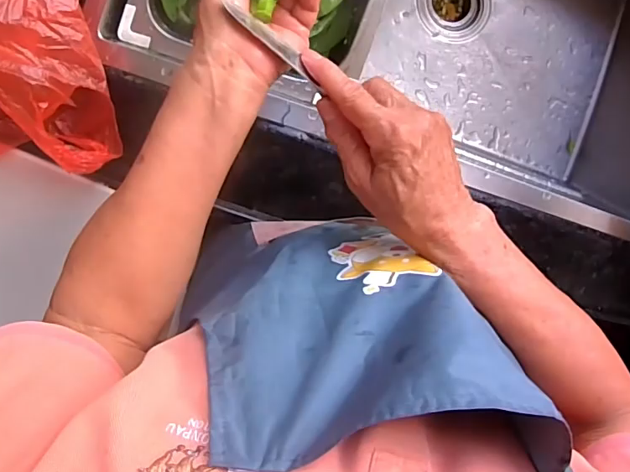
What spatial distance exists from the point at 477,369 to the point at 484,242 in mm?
150

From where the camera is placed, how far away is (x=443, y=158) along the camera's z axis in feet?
1.150

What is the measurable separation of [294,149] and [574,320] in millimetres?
314

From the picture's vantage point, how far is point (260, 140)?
0.511 meters

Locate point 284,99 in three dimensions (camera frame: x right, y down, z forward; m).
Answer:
(-0.031, -0.135, 0.500)

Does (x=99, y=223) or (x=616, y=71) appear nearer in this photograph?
(x=99, y=223)

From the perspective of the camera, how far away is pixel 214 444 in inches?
8.80

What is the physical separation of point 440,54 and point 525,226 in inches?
11.87

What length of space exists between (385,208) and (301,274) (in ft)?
0.250

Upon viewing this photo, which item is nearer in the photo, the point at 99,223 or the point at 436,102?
the point at 99,223

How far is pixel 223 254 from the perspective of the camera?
1.586 feet

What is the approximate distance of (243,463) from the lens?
214 mm

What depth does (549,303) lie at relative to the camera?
361mm

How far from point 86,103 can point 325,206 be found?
273mm

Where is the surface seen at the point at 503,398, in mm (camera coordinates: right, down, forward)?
(79, 73, 205)

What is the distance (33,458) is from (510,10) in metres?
0.789

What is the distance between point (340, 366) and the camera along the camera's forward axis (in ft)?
0.907

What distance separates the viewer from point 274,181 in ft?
1.741

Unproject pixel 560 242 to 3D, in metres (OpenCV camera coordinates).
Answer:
(0.295, 0.017, 0.575)

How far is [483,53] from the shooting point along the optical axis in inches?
28.02
